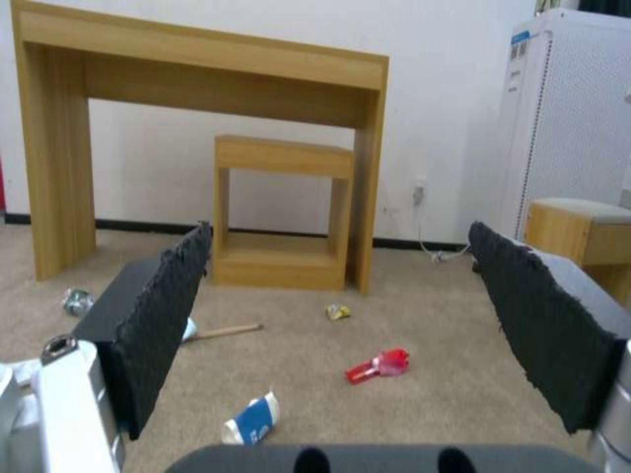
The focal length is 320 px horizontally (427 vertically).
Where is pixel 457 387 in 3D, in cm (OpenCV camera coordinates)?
(43.6, 34.9, 96.5)

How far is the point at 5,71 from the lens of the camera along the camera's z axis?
1.64 meters

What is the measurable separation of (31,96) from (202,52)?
63.6 centimetres

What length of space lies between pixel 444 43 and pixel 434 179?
0.64 meters

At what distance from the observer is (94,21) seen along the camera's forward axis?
3.741 feet

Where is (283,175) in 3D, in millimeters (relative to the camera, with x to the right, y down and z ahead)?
(-202, -287, 1946)

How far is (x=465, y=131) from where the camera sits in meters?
2.05

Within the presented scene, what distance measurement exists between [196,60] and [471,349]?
1.33m

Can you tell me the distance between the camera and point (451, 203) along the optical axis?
2.12 meters

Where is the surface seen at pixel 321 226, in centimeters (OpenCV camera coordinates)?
(3.1, -5.1, 202.6)

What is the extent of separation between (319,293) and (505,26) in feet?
5.80

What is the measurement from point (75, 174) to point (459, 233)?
2.23m

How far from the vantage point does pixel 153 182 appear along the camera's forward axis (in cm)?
187.6

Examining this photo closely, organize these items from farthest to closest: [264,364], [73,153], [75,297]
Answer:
[73,153] → [75,297] → [264,364]

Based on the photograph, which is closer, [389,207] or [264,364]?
[264,364]

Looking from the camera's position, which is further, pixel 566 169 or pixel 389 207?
pixel 389 207

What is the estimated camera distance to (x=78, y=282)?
128.1cm

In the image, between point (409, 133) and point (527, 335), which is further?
point (409, 133)

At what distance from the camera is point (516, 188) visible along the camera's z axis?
1.57 m

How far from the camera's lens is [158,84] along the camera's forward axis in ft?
4.93

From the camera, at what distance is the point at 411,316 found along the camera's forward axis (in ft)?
4.39

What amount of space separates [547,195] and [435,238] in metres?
0.71

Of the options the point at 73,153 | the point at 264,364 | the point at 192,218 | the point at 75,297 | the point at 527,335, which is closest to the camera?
the point at 527,335
